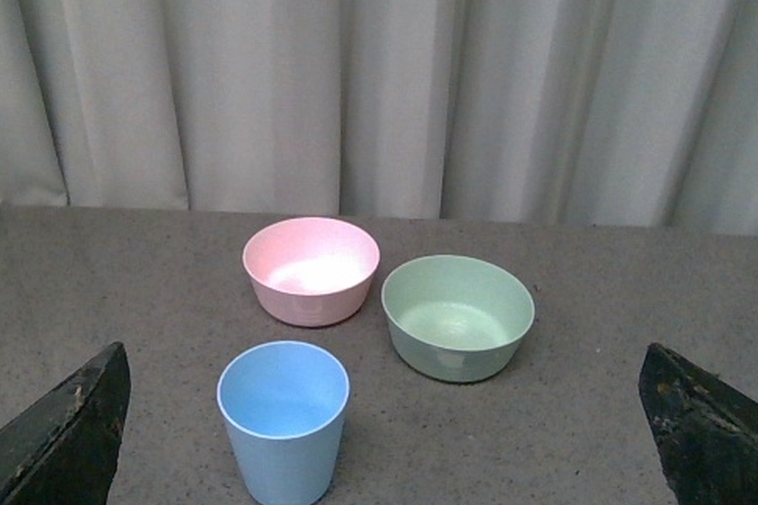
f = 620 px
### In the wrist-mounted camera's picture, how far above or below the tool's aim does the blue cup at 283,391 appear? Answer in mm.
236 down

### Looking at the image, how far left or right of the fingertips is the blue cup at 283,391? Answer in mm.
34 to the left

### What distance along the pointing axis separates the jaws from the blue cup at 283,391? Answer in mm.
225

